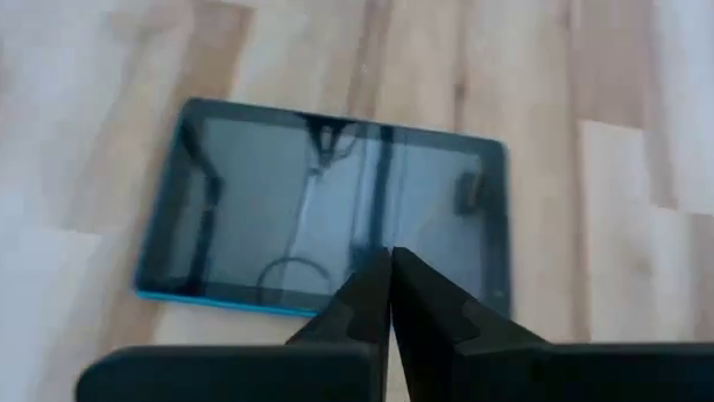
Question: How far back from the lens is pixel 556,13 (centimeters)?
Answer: 28

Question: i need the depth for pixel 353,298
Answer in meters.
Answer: 0.07

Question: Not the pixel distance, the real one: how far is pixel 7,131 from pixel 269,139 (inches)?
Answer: 6

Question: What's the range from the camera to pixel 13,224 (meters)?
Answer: 0.20

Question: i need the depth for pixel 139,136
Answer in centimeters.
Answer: 22

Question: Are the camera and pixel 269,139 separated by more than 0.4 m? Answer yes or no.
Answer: No.

